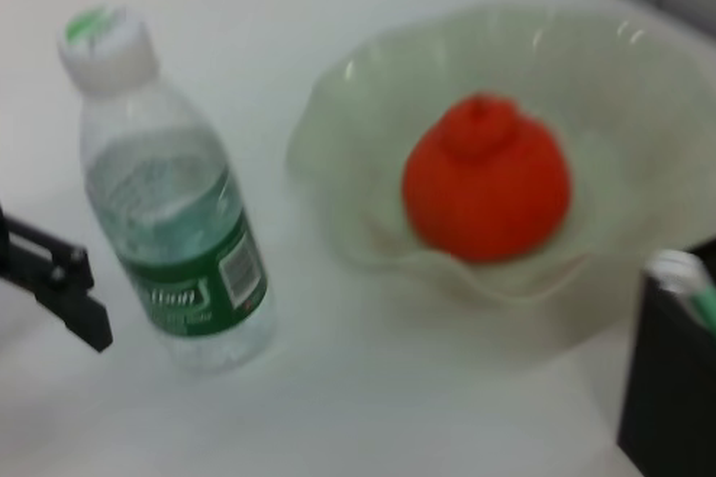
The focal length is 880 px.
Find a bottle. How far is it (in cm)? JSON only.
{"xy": [171, 224], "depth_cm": 34.6}
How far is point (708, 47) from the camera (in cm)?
55.0
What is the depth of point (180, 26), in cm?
64.4
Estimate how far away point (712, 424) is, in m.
0.288
